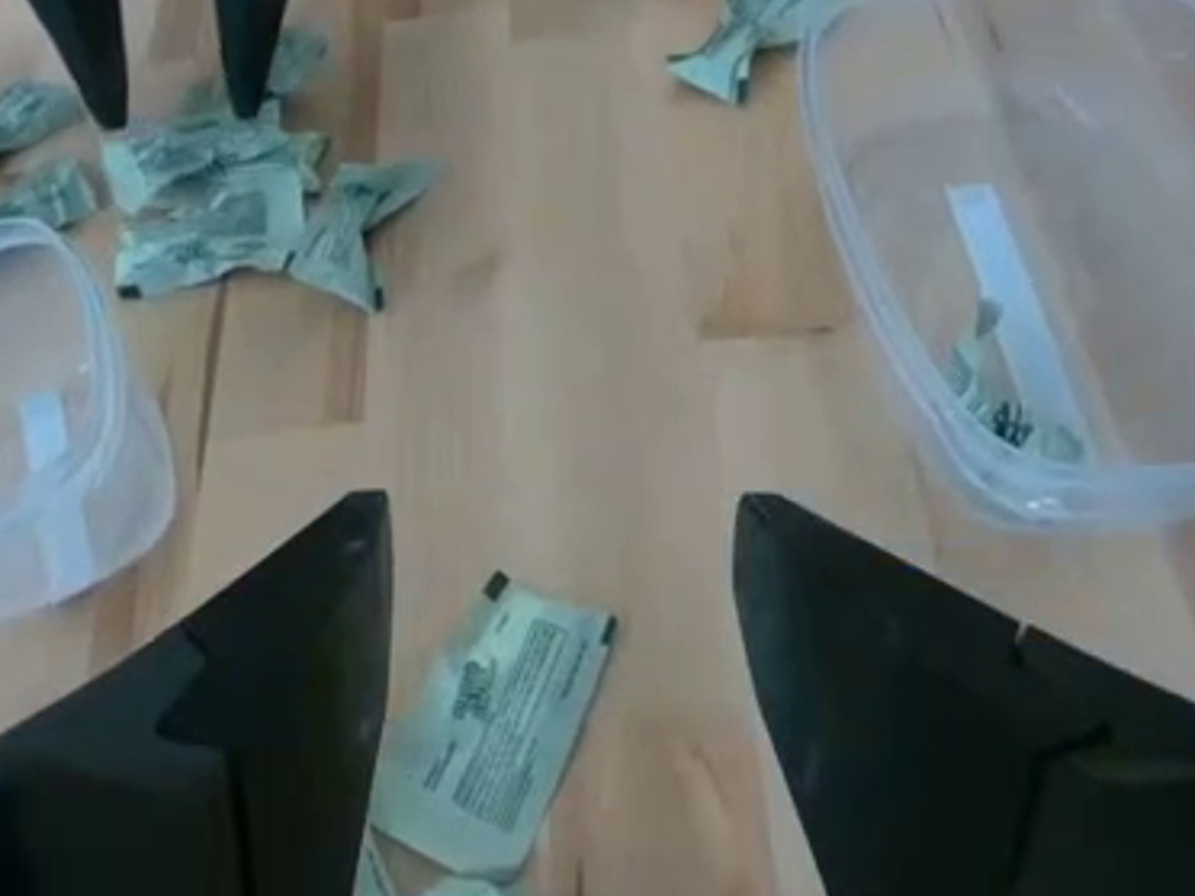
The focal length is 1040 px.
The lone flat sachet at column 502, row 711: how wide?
About 1.4 in across.
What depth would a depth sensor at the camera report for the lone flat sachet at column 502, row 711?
Close to 8.7 in.
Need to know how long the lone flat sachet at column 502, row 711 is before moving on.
Roughly 2.3 in at its longest.
